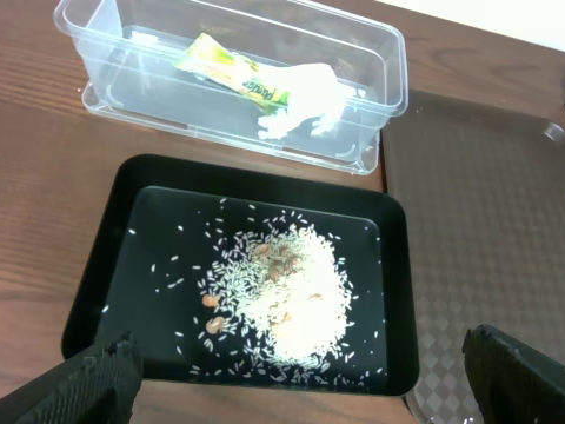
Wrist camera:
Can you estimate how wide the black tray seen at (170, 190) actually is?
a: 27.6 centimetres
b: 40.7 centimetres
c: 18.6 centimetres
c
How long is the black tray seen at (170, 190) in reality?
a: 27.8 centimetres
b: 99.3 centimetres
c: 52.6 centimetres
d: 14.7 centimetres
a
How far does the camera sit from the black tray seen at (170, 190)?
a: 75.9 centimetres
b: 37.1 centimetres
b
